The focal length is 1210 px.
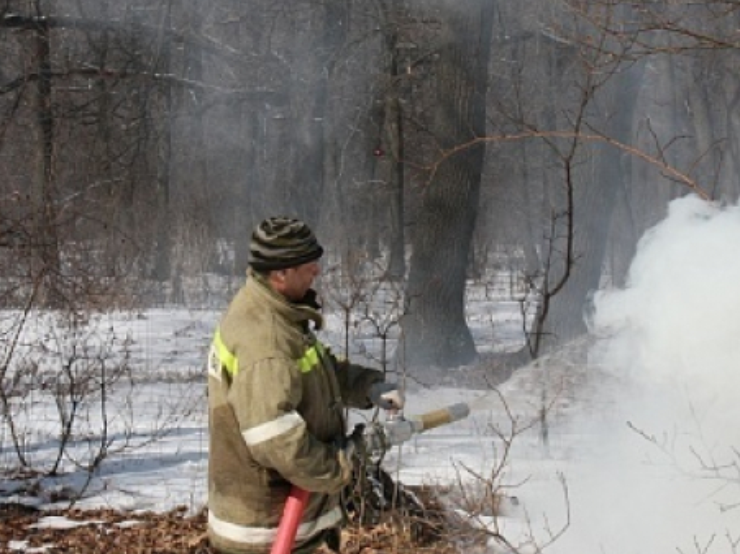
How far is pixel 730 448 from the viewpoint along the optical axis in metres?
3.67

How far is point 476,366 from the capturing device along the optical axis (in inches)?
476

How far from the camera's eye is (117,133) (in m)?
17.1

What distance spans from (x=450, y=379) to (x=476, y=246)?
585 inches

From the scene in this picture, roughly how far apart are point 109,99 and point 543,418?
12.2 metres

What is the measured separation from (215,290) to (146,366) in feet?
20.9

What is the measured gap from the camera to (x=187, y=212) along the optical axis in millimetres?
19970

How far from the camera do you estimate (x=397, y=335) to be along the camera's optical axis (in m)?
13.0

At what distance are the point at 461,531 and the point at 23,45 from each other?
14.8 metres

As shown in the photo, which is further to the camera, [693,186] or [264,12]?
[264,12]

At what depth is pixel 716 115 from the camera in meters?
25.0

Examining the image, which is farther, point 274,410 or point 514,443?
point 514,443

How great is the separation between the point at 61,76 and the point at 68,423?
923 centimetres

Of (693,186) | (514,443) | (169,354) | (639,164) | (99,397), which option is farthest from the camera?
(639,164)

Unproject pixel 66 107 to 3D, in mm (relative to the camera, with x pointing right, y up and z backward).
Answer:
(-4362, 2442, -17541)

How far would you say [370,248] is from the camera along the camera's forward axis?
23441 millimetres

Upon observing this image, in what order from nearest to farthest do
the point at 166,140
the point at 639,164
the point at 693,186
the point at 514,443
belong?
the point at 693,186 < the point at 514,443 < the point at 166,140 < the point at 639,164

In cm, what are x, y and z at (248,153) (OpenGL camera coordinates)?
(-208, 212, -2081)

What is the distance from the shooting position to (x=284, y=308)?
383 cm

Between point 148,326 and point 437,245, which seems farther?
point 148,326

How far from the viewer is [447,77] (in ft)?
39.3

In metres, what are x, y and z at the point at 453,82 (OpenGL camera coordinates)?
(0.83, 1.92, -11.95)

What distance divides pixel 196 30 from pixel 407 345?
20.2ft
